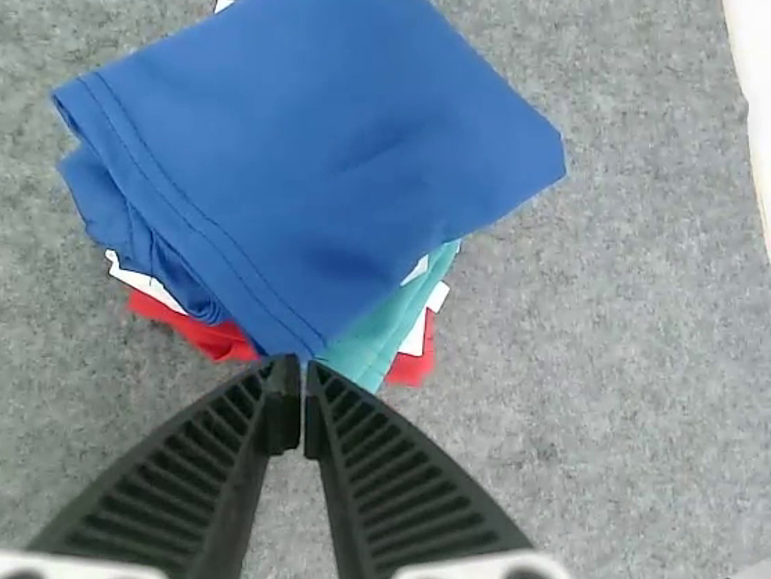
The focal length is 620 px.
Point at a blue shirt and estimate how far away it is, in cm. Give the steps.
Position in the image: (316, 175)
Edge pixels: (125, 267), (452, 29)
Apparent size = √((452 − 125)² + (267 − 29)²) = 404 px
Real size ≈ 17.1 cm
Distance from the camera = focal length × real size / apparent size = 620 × 17.1 / 404 = 26.2 cm
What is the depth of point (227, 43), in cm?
25.7
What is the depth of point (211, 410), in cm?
11.4
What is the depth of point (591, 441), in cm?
36.7
